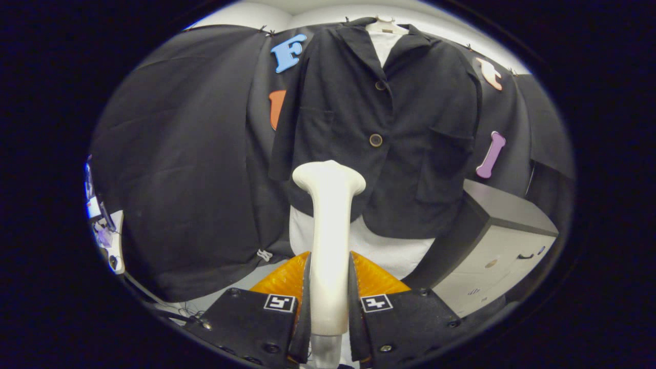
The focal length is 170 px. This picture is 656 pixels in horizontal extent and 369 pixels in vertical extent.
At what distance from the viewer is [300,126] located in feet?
1.10

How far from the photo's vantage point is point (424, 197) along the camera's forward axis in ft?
0.90

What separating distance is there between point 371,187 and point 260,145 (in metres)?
0.82

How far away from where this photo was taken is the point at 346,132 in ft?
0.97

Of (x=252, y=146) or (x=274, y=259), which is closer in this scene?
(x=252, y=146)

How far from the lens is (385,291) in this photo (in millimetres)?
73

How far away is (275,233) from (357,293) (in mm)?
1285

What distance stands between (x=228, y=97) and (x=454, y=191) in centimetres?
107.1

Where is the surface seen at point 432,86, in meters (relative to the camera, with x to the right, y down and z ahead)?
(0.196, -0.225, 0.217)

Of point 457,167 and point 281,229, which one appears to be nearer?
point 457,167

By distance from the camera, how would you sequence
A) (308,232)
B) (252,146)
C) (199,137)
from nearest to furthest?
(308,232) → (199,137) → (252,146)

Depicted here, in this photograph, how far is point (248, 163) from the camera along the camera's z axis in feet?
3.13

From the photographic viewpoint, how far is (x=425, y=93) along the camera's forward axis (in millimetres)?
227

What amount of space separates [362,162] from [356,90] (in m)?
0.17

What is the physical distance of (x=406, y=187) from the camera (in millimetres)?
282

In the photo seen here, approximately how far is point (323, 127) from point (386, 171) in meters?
0.16

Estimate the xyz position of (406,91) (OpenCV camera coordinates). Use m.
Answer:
(0.140, -0.205, 0.238)

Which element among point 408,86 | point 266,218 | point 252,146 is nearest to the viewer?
point 408,86

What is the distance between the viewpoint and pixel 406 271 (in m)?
0.32

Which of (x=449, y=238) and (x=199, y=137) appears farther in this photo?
(x=199, y=137)

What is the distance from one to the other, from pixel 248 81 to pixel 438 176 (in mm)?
1105

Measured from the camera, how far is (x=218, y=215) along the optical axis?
2.784 ft

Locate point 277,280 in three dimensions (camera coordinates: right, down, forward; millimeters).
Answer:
(-36, 69, 85)
